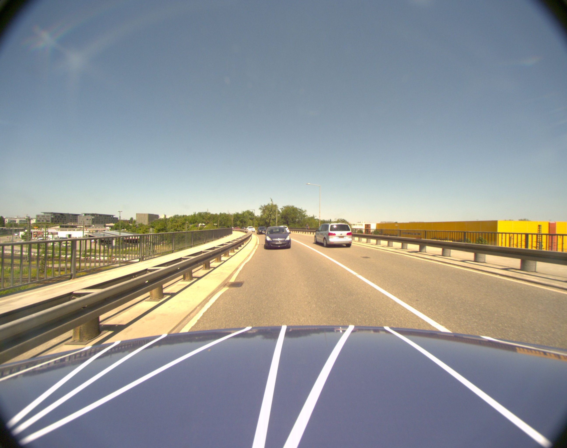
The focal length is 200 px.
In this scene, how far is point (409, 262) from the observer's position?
27.8 feet

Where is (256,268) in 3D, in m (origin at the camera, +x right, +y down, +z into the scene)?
(-1.10, 1.67, 7.84)

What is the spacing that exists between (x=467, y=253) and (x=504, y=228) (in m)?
108

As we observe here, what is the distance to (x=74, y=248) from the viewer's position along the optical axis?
5.04 meters

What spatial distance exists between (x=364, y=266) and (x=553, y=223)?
416ft

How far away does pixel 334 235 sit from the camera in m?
11.9

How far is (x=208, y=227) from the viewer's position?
2980 inches

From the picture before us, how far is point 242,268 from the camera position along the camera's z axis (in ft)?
25.2

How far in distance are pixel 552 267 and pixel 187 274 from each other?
8.70 m

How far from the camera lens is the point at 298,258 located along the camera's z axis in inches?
397

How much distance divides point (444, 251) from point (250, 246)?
37.2ft

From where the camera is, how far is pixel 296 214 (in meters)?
63.7

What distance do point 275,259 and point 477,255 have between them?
753cm

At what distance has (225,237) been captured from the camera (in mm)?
23004

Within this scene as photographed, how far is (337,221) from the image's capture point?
70.4 meters

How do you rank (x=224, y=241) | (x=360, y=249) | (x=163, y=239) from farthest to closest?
(x=224, y=241) > (x=360, y=249) > (x=163, y=239)

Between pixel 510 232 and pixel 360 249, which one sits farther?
pixel 510 232

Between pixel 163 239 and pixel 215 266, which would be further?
pixel 163 239

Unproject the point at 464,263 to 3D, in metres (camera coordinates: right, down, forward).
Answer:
(6.81, 1.42, 7.54)

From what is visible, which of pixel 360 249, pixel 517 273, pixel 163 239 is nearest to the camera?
pixel 517 273

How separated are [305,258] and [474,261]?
20.7ft

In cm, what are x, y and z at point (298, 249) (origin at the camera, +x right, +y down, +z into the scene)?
(94, 156, 1344)
